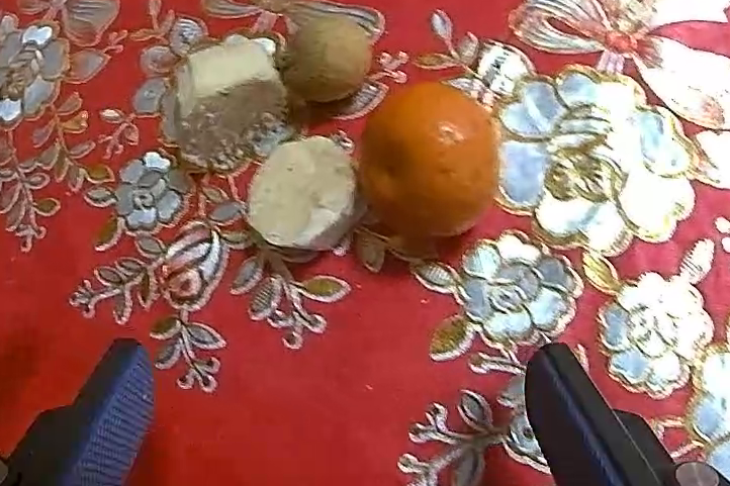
Q: Which one is more distant from the lens: the orange located at (429,147) or the small brownish round fruit located at (328,51)? Reply in plain English.
A: The small brownish round fruit.
Q: Width across the orange located at (429,147), please. Reply in plain English.
A: I'd put it at 0.031 m.
Q: Determine whether the small brownish round fruit located at (328,51) is narrower than 0.036 m. (Y/N)
A: Y
